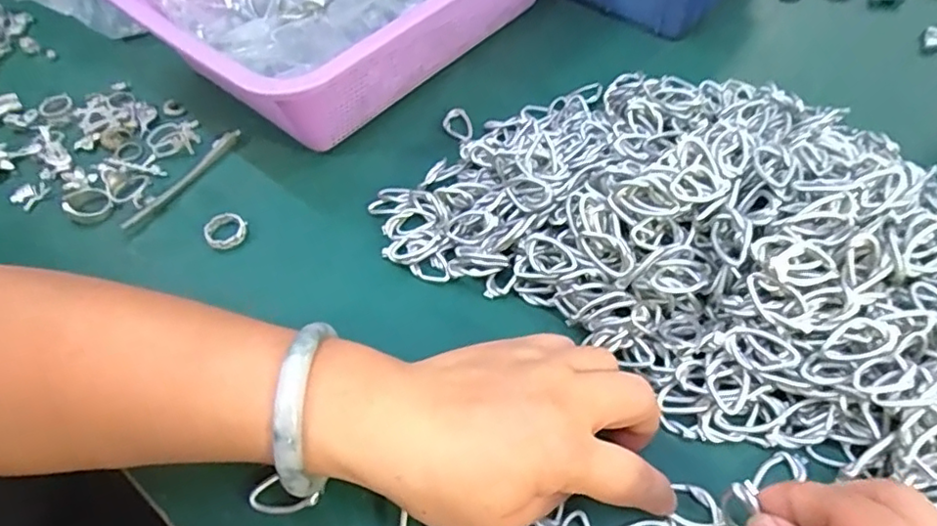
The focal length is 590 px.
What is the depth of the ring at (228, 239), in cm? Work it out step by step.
Edges: (202, 231), (248, 231)
Real size parallel to the image plane: about 2.8 cm
Apparent size = 248 - 202 = 46 px
Depth = focal length * real size / apparent size = 590 * 2.8 / 46 = 35.9 cm
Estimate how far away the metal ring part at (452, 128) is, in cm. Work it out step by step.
Edges: (459, 108), (460, 141)
Real size parallel to the image plane: about 2.4 cm
Apparent size = sqrt((460 - 459)^2 + (141 - 108)^2) = 33 px
Depth = focal length * real size / apparent size = 590 * 2.4 / 33 = 42.9 cm
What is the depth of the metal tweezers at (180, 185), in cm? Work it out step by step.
Edges: (127, 230), (239, 130)
Real size parallel to the image plane: about 10.0 cm
Apparent size = sqrt((239 - 127)^2 + (230 - 130)^2) = 150 px
Depth = focal length * real size / apparent size = 590 * 10.0 / 150 = 39.3 cm
